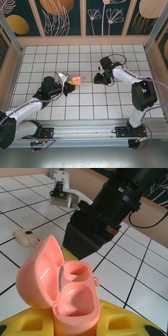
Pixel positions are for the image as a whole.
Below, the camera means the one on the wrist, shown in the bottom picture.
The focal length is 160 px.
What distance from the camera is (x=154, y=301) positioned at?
39.4 cm

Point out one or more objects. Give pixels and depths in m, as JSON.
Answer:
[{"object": "open charging case", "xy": [63, 288], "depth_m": 0.077}]

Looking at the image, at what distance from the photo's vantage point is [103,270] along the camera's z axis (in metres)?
0.408

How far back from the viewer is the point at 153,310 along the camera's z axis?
37.2cm

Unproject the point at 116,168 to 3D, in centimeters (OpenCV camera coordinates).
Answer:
(4.6, -11.9, 22.4)

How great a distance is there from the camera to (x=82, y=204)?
212mm

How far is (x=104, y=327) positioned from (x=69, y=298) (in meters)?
0.022

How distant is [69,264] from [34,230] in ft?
1.141

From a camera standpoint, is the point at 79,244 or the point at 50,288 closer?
the point at 50,288

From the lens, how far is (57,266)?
87 mm

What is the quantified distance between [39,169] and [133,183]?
666 mm

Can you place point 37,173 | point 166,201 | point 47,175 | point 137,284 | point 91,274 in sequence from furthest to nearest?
1. point 47,175
2. point 37,173
3. point 166,201
4. point 137,284
5. point 91,274

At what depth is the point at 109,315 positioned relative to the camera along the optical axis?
0.229 feet

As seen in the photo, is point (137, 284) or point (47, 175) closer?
point (137, 284)

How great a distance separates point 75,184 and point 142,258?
1.640 feet

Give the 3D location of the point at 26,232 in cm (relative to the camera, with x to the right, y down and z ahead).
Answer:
(-13.9, -4.6, 36.2)

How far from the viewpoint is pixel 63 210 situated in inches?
22.10

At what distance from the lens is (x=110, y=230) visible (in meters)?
0.227
